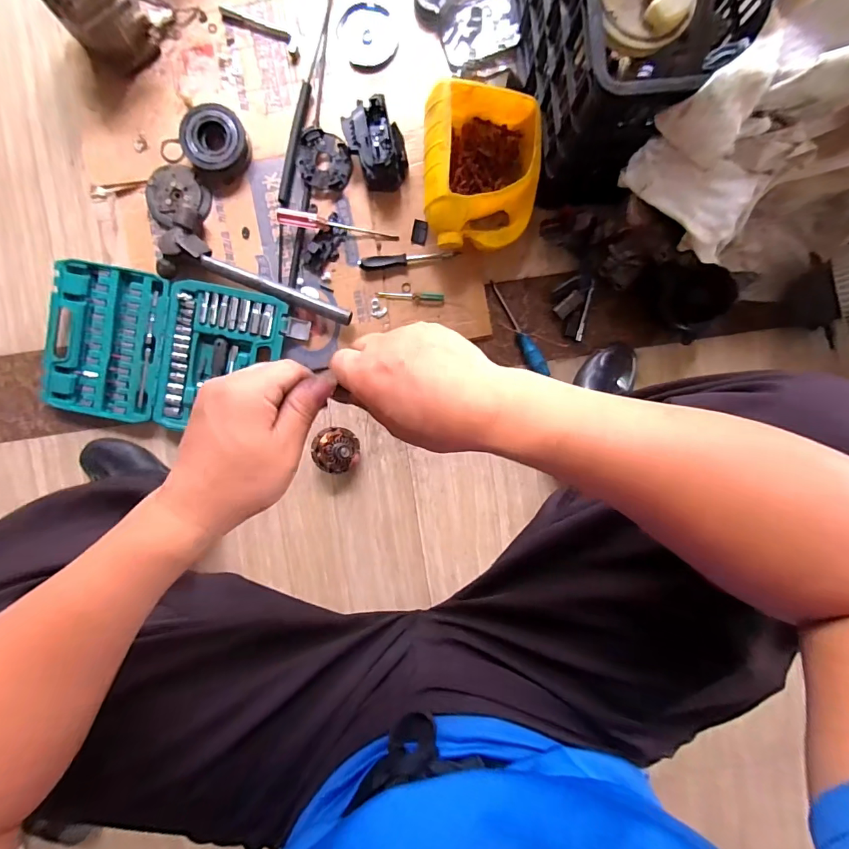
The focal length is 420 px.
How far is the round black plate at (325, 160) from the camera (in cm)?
71.3
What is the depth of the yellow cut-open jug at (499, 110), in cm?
67.1
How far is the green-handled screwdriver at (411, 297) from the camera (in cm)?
73.2
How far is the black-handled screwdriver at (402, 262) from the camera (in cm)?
71.8
